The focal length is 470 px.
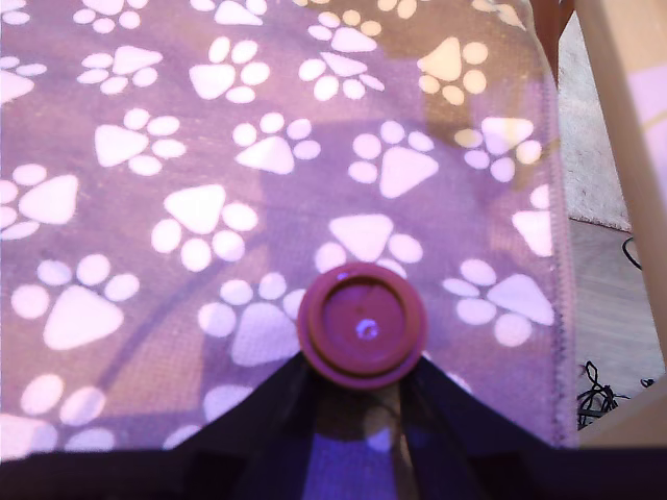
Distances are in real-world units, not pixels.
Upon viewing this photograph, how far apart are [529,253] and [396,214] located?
0.147 ft

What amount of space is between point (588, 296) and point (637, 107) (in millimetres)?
1055

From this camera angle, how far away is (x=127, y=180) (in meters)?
0.160

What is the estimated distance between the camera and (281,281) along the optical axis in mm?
144

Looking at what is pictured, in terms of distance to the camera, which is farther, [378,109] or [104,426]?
[378,109]

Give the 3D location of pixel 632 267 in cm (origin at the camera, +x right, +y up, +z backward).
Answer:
(74.3, -4.2, -118.1)

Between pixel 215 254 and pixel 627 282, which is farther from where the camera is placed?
pixel 627 282

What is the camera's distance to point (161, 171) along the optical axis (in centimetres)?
16.3

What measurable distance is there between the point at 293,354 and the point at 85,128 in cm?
11.3

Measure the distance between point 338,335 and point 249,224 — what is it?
0.062 meters

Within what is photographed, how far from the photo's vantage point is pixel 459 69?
0.199 metres

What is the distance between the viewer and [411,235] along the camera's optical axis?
15.6 centimetres

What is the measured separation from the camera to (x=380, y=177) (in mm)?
168

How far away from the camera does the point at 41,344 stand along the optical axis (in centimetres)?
12.9

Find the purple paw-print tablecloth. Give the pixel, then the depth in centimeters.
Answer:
[156,156], 16.7 centimeters

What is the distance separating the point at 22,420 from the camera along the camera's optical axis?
11.9cm

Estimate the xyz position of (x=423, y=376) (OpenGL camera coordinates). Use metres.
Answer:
(0.021, -0.029, -0.107)

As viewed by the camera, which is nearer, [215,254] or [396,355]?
[396,355]
